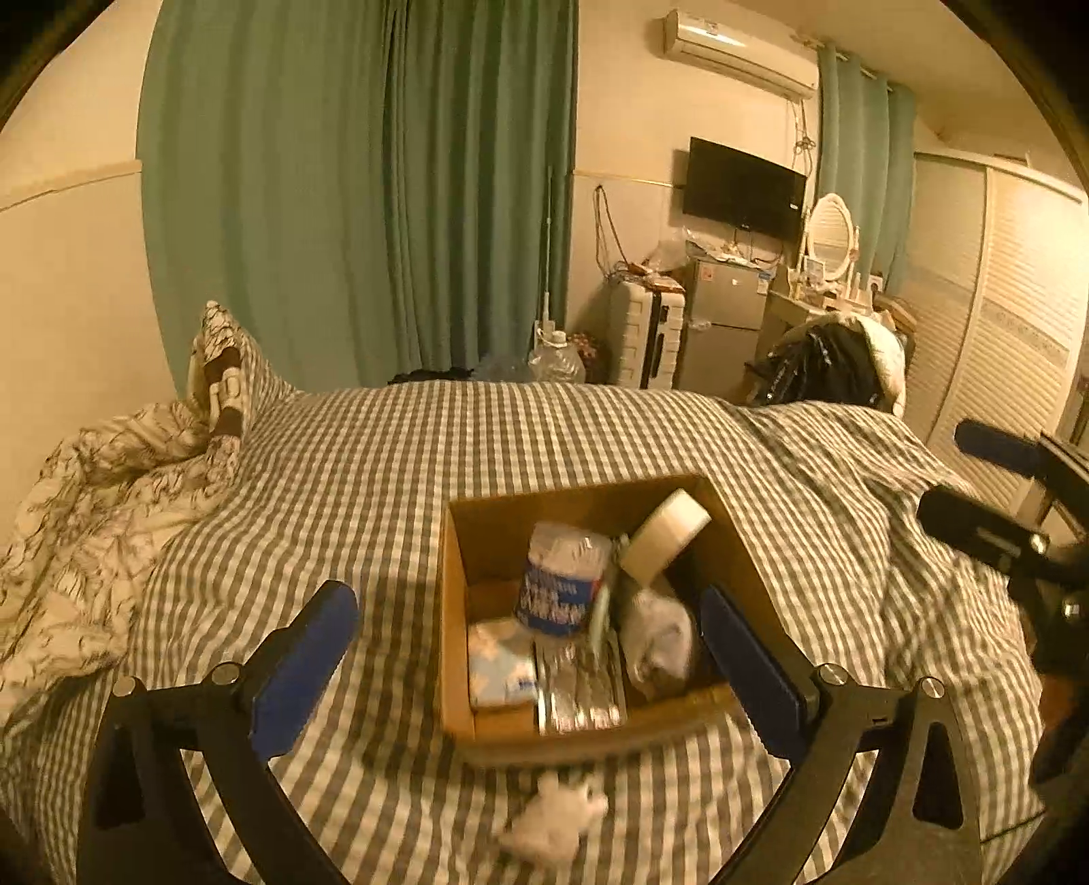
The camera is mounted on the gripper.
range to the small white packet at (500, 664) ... 29.4 centimetres
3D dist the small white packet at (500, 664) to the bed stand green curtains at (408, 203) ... 214.2 centimetres
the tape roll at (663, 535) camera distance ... 28.5 centimetres
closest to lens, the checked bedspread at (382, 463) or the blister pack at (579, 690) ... the blister pack
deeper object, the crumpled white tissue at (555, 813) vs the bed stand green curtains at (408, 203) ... the bed stand green curtains
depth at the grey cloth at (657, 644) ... 26.1 centimetres
